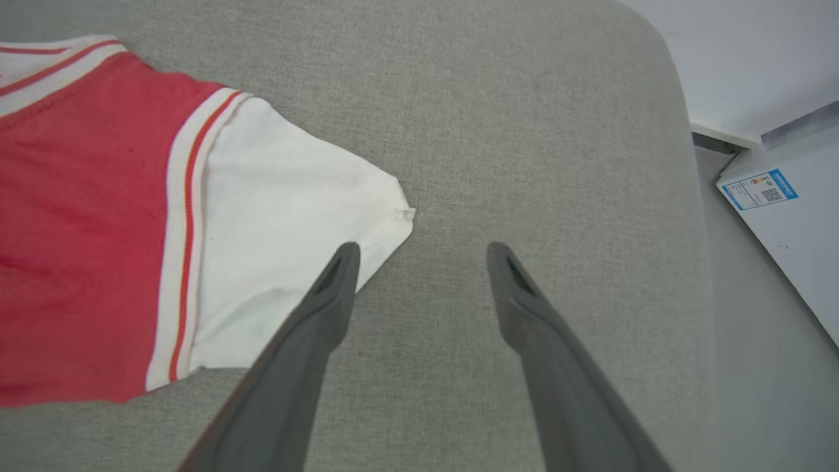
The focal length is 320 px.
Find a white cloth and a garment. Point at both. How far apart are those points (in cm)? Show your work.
White cloth: at (298, 198), depth ≈ 18.0 cm
Garment: at (181, 207), depth ≈ 16.2 cm
Offset in the image plane ≈ 5.5 cm
Depth offset = 18.0 - 16.2 = 1.8 cm
Straight-line distance = √(offset in the image plane² + depth offset²) = √(5.5² + 1.8²) = 5.8 cm
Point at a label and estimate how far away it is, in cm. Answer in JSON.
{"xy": [761, 191], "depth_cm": 64.1}
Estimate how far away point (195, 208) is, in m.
0.16
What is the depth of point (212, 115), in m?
0.17
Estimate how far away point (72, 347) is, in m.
0.14
